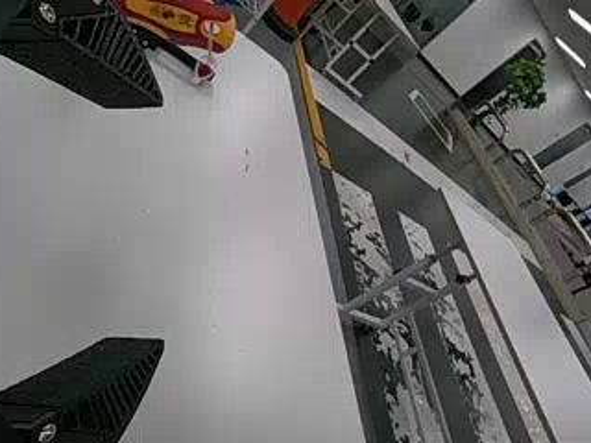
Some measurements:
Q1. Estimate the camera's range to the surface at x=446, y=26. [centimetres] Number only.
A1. 679.4

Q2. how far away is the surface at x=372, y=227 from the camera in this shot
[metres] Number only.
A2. 2.540

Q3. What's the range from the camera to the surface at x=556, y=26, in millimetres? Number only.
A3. 6404

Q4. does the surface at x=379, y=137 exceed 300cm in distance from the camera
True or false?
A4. True

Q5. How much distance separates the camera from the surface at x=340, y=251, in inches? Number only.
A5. 83.7

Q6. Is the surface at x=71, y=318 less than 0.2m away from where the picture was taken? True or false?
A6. False

